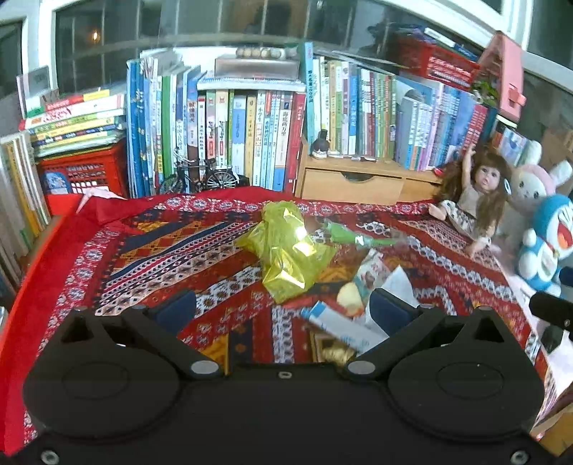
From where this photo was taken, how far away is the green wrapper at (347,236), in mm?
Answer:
Approximately 501 mm.
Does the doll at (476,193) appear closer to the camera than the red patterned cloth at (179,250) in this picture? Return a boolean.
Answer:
False
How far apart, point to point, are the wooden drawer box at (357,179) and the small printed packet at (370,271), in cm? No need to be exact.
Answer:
Approximately 25 cm.
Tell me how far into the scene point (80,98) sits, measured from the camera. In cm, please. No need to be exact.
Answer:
Approximately 36 cm.
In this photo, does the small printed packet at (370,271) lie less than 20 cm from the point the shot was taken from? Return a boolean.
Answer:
False
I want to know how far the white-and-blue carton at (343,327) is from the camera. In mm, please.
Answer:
Approximately 347 mm.
